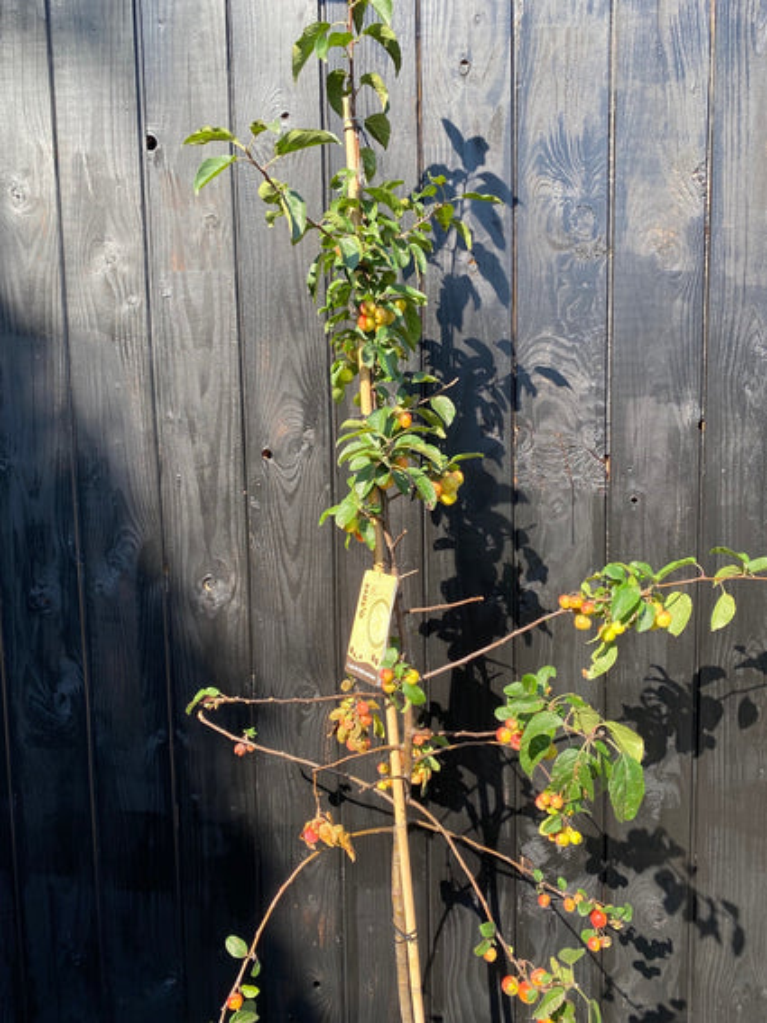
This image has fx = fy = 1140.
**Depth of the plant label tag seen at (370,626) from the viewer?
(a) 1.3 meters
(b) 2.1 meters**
a

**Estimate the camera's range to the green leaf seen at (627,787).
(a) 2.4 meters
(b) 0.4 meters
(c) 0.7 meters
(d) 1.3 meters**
d

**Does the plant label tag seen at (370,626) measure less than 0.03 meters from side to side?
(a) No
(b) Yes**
a

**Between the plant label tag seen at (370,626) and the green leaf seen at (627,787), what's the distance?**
0.3 meters.

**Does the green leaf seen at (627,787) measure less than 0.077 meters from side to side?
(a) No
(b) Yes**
b

